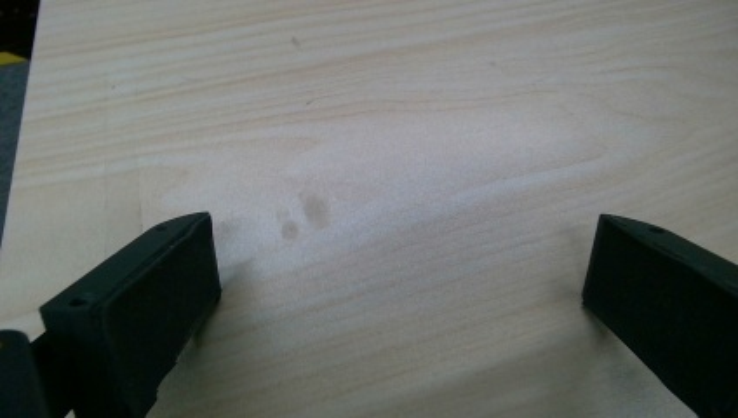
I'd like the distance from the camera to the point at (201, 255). approx. 7.6 cm
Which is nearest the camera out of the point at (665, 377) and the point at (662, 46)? the point at (665, 377)
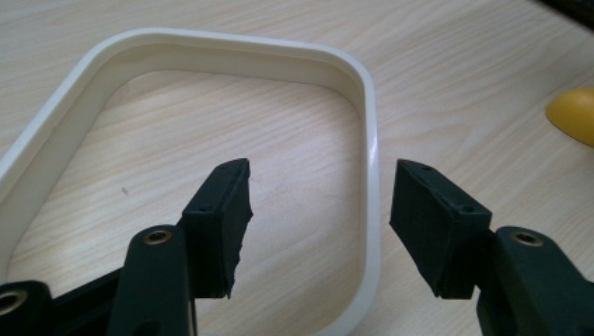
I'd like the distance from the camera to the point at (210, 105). approx. 20.4 cm
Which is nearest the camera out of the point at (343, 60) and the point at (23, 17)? the point at (343, 60)
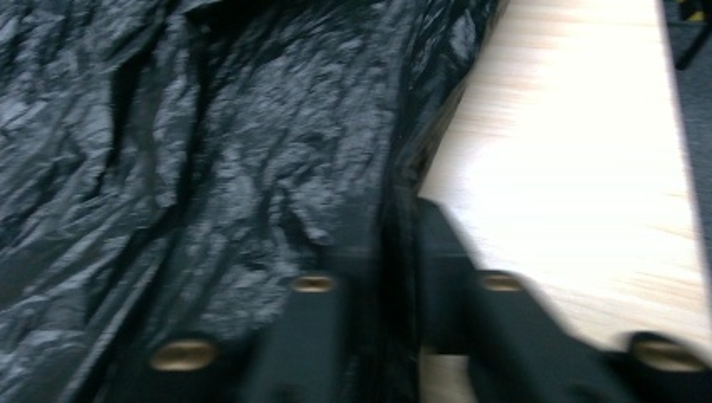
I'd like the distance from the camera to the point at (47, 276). approx. 10.0 cm
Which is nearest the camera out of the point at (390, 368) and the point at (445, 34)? the point at (390, 368)
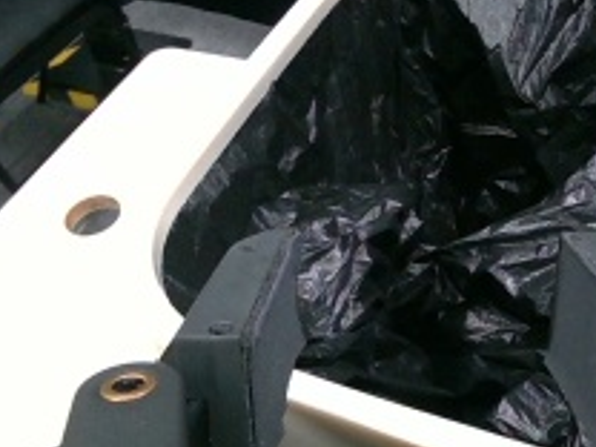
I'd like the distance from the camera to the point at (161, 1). approx. 187.7 cm
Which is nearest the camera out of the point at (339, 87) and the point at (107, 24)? the point at (339, 87)
